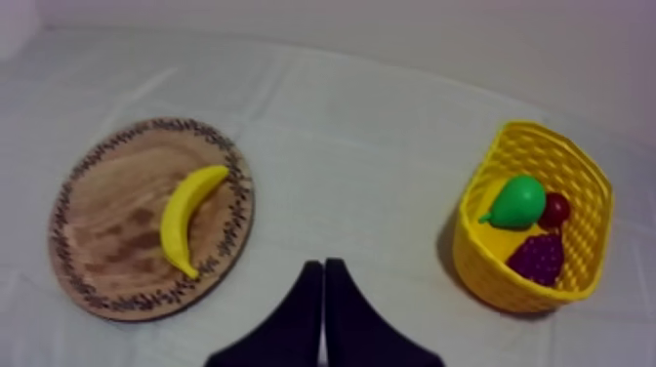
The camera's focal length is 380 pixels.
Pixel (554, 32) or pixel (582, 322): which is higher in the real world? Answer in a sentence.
Pixel (554, 32) is higher.
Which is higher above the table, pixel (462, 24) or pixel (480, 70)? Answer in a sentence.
It's pixel (462, 24).
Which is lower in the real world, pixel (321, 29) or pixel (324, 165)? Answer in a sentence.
It's pixel (324, 165).
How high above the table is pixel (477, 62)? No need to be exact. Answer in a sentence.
Its height is 38 millimeters.
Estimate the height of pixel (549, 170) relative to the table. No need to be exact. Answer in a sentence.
It's 49 millimeters up.
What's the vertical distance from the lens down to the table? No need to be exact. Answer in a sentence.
The camera is at 409 millimeters.
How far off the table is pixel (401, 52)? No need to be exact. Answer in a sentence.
It's 22 millimeters up.
